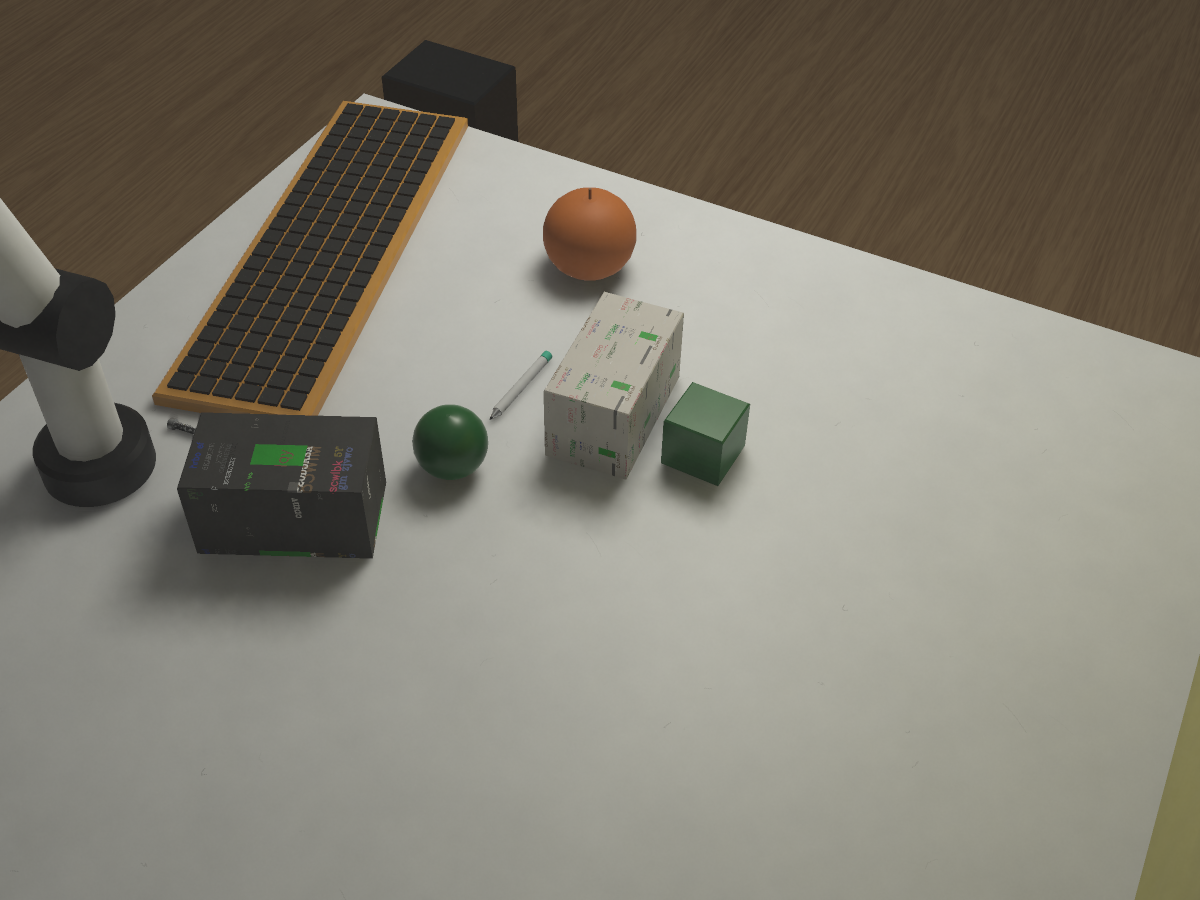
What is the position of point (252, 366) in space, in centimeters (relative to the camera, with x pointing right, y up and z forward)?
(-28.0, 6.7, 110.3)

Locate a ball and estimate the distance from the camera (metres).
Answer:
[450,442], 1.000 metres

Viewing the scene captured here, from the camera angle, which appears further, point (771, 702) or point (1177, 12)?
point (1177, 12)

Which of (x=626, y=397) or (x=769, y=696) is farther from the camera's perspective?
(x=626, y=397)

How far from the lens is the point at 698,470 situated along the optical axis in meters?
1.036

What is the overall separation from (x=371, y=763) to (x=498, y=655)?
11.3 centimetres

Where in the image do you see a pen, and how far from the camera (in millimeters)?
[521, 384], 1102 millimeters

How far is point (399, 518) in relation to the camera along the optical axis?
1013 mm

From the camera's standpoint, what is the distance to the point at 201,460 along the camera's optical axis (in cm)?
95.4

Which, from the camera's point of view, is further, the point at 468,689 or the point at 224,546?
the point at 224,546

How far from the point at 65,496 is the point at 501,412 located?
33.0cm

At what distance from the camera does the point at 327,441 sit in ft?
3.175

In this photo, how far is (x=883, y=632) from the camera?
94.8cm

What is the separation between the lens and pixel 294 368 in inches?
43.22

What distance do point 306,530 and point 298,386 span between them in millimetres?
163

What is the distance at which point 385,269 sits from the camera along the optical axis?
119.0 cm

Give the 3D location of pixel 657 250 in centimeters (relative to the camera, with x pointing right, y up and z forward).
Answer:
(5.2, 18.0, 123.5)

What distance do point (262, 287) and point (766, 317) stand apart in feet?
1.412

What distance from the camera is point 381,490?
3.332 ft
